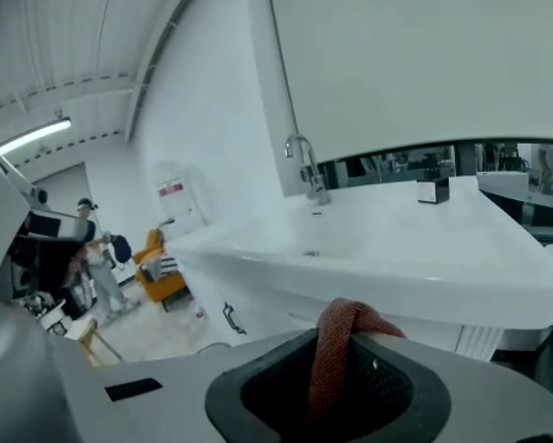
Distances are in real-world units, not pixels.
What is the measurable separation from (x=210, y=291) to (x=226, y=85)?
3.533 feet

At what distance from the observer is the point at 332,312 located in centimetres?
9.2

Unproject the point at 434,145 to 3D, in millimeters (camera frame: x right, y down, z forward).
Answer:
(567, -307, 505)

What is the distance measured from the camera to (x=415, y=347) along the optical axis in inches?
2.23

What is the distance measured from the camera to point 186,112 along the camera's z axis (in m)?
1.344

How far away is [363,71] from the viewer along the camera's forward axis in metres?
0.596

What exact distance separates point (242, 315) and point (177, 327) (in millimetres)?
1464

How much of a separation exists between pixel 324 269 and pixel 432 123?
710 mm

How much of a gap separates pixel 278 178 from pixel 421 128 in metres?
0.664

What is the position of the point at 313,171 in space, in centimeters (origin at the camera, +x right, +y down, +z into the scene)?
(13.1, -18.8, 66.9)

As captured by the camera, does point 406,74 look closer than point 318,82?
Yes

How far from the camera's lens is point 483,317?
7.2cm

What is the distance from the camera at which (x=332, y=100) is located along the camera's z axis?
73.1cm

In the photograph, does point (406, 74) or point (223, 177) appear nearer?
point (406, 74)

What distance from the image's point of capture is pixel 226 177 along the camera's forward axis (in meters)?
1.214

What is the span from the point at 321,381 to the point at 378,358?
0.039 m

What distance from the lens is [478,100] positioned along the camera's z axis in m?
0.329

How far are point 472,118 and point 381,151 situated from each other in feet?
1.223

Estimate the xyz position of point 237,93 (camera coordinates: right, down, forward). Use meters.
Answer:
(-0.242, -0.689, 0.940)

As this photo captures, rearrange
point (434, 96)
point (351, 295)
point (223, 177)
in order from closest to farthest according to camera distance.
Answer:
1. point (351, 295)
2. point (434, 96)
3. point (223, 177)

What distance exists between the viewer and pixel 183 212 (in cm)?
145.8

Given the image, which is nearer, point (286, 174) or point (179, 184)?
point (286, 174)

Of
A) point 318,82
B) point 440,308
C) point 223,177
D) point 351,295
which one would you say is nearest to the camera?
point 440,308
